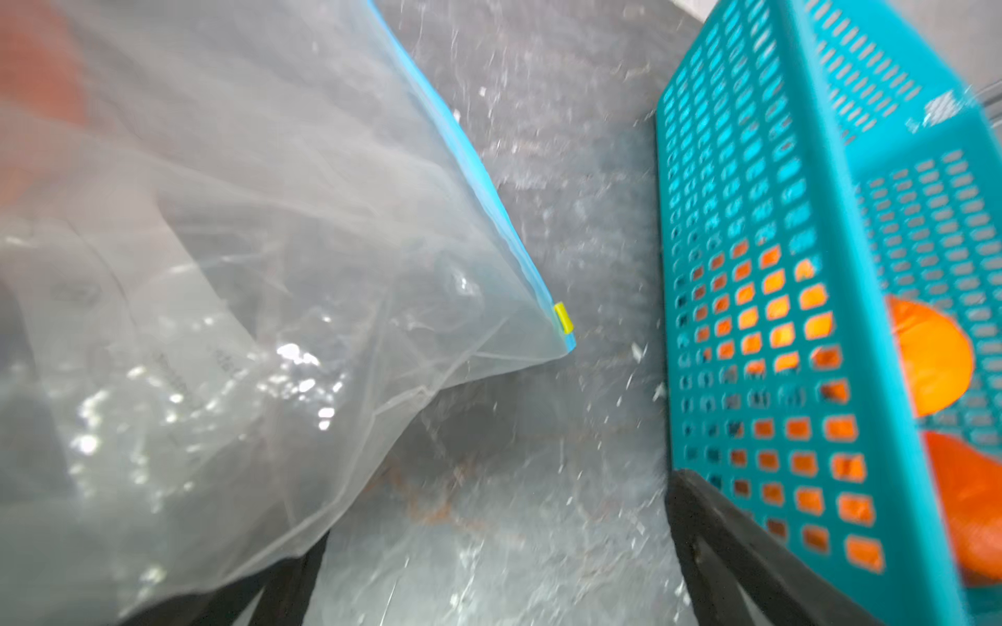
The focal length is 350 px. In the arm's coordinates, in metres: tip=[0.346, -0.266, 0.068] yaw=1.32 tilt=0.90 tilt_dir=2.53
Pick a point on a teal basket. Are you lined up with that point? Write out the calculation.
Teal basket: at (830, 164)
Spot straight below the gripper: (445, 478)
Error right in the image ≈ 0.104 m
Error up in the image ≈ 0.099 m
Image right, in the arm's axes = (cos(yaw), sin(yaw)) = (cos(1.32), sin(1.32)) = (0.248, 0.969)
Image up, in the arm's axes = (-sin(yaw), cos(yaw)) = (-0.969, 0.248)
Move = error right * image right + error up * image up = 0.104 * (0.248, 0.969) + 0.099 * (-0.969, 0.248) = (-0.070, 0.125) m
Goal = tip + move = (0.346, -0.266) + (-0.070, 0.125) = (0.276, -0.141) m
Length of the move = sqrt((-0.070)^2 + 0.125^2) = 0.143 m
Lined up (within 0.02 m)? 0.143 >= 0.02, so no
